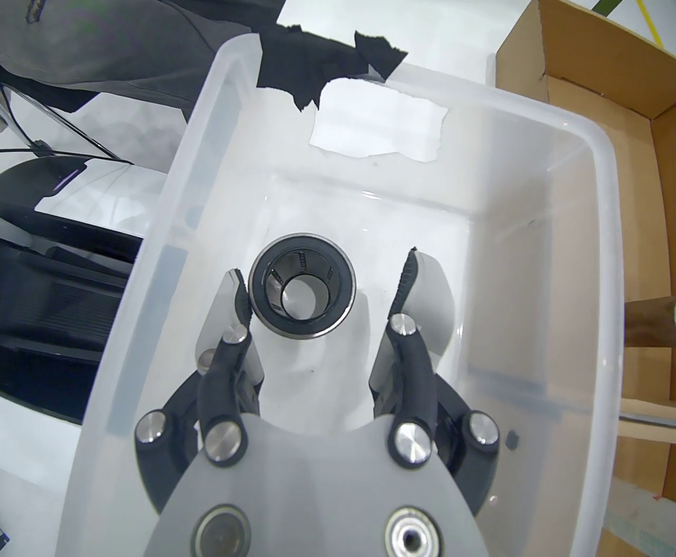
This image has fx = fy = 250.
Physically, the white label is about 0.07m in length.
